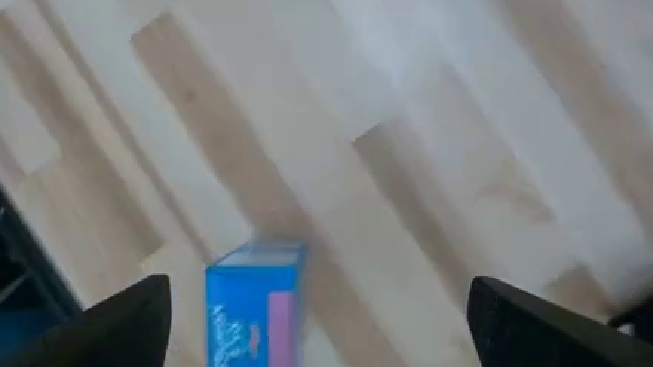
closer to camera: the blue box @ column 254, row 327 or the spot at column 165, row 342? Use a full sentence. Checking the blue box @ column 254, row 327 against the spot at column 165, row 342, the one with less depth is the spot at column 165, row 342.
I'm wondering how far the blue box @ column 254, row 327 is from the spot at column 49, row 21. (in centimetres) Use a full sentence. Taking depth into account, the spot at column 49, row 21 and the blue box @ column 254, row 327 are 28.1 centimetres apart.
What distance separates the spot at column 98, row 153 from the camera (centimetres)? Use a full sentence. Along the camera's viewing axis, the spot at column 98, row 153 is 34.0 centimetres out.
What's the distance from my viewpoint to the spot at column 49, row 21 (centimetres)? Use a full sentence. The distance between the lens and the spot at column 49, row 21 is 34.1 centimetres.
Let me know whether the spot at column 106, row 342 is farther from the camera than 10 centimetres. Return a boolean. False
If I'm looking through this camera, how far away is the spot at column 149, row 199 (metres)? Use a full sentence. The camera sees the spot at column 149, row 199 at a depth of 0.340 metres.
